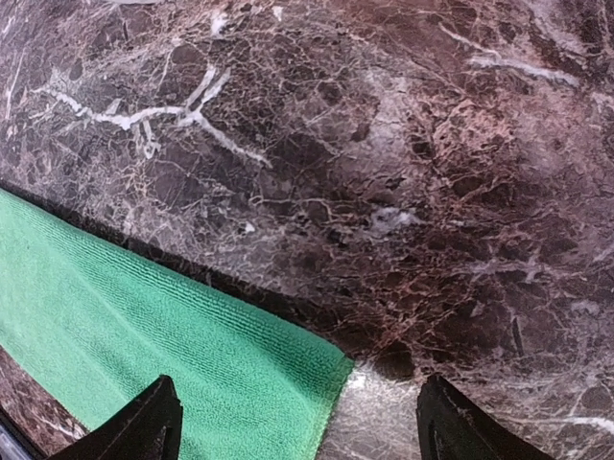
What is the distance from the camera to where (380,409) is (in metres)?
0.119

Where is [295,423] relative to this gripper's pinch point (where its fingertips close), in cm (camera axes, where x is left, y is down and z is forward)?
(0.1, 3.1, 3.2)

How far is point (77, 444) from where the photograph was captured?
2.06 inches

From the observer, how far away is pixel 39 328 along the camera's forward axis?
185 millimetres

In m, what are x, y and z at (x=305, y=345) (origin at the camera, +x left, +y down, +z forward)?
(-0.003, 0.044, 0.120)

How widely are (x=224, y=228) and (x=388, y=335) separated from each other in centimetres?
7.9

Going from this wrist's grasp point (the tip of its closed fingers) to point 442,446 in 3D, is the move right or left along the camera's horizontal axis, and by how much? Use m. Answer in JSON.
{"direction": "right", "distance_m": 0.043}

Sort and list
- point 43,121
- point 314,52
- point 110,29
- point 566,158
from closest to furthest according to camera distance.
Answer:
point 566,158
point 314,52
point 110,29
point 43,121

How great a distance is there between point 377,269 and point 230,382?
0.080 meters

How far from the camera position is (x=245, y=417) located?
0.133 m

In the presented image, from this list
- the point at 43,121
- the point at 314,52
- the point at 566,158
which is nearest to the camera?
the point at 566,158

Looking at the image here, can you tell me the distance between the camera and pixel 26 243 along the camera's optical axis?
18.2 centimetres

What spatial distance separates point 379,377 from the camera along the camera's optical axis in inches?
4.67

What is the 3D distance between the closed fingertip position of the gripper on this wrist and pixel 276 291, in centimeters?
4.6

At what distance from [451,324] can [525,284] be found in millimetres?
32

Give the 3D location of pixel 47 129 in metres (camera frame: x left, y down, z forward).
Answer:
(0.177, -0.071, 0.178)

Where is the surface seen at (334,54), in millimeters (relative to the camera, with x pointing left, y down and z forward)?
(-14, -70, 117)

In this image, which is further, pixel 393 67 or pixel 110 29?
pixel 110 29

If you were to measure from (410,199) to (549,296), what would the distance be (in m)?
0.067

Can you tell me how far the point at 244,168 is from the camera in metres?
0.131

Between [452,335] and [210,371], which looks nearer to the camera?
[452,335]

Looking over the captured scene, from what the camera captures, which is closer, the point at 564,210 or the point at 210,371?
the point at 564,210

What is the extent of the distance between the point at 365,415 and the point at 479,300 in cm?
6.6

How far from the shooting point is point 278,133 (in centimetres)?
12.6

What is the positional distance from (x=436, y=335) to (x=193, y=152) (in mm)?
126

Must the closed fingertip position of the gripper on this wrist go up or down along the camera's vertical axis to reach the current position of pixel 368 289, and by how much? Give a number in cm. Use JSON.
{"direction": "up", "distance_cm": 3.0}

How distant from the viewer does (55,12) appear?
180 millimetres
